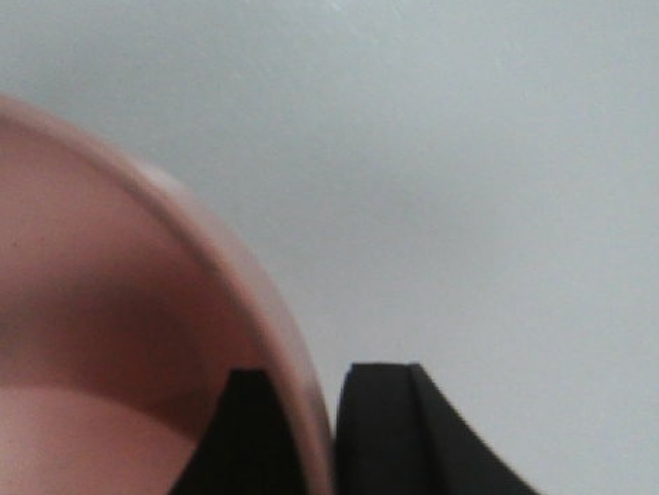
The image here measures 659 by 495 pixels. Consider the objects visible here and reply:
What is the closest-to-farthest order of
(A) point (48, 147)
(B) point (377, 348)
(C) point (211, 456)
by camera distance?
(C) point (211, 456)
(A) point (48, 147)
(B) point (377, 348)

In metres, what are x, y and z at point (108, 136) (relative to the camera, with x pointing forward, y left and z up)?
(0.268, 0.087, 0.043)

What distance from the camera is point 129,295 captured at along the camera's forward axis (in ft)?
0.478

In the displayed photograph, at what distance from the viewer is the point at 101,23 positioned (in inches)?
10.83

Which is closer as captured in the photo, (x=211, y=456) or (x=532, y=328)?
(x=211, y=456)

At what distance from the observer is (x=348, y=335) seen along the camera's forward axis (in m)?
0.258

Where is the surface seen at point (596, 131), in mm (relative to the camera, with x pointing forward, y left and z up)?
(270, -103, 45)

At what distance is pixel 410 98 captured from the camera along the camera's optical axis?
27.1 centimetres

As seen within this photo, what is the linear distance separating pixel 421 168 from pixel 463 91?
1.39 inches

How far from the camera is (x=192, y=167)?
26.5cm

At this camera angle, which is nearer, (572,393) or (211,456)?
(211,456)

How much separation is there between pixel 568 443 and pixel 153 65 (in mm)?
213

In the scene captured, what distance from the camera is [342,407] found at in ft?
0.346

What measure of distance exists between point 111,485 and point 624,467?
18.9 cm

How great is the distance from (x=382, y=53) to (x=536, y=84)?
61 mm

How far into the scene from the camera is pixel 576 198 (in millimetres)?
267

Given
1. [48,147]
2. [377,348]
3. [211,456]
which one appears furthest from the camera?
[377,348]

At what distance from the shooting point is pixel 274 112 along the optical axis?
0.269 m

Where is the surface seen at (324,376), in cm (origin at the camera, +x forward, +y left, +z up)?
(25.5, 0.2, -4.7)

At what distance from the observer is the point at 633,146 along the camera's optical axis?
10.59 inches

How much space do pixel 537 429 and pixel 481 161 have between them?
0.102 metres

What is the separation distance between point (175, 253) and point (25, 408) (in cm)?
5.1

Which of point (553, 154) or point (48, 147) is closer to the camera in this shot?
point (48, 147)
